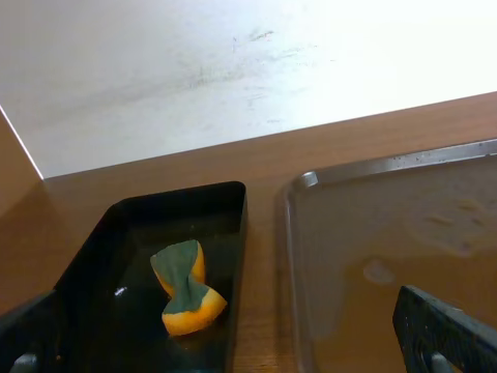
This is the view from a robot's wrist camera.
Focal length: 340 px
Input: Would the gripper still be short of the sponge after advancing 30 centimetres in the direction it points?
Output: No.
Input: Say whether the arm needs to shift left or right to align with the sponge.
Output: Left.
Input: I want to point straight at the sponge. In my camera view, up or down?
Output: Down.
